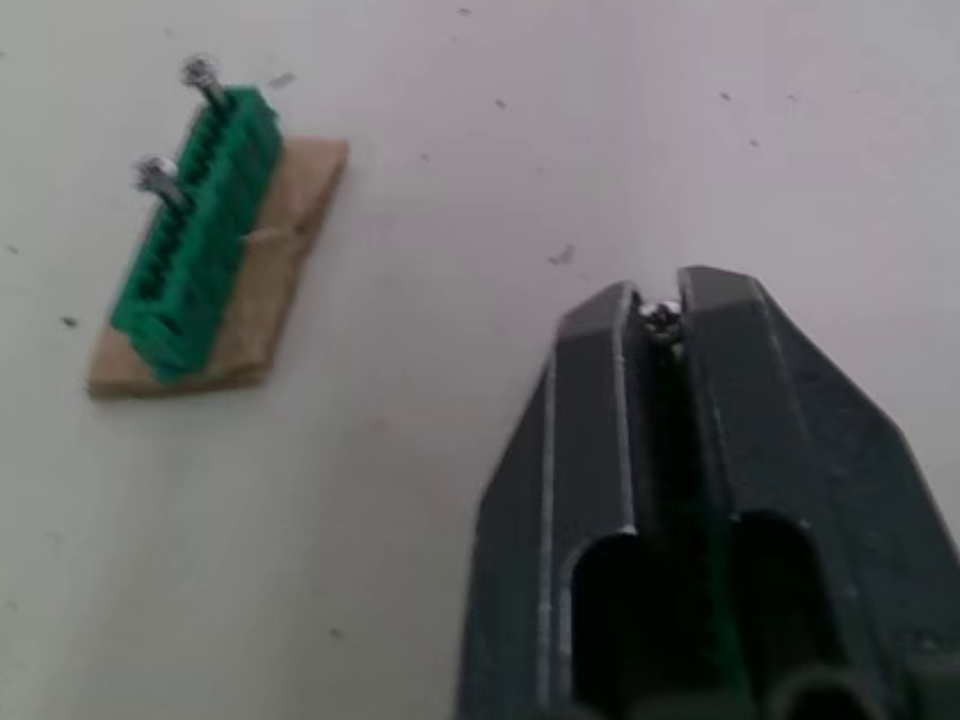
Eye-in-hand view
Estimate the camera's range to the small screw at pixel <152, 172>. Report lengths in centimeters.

11.6 cm

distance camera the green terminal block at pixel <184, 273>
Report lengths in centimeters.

11.4 cm

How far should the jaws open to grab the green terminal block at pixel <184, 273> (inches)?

0.5 in

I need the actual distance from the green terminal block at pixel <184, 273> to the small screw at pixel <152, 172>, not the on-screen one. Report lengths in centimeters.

1.4 cm

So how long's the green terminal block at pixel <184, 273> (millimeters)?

42 mm

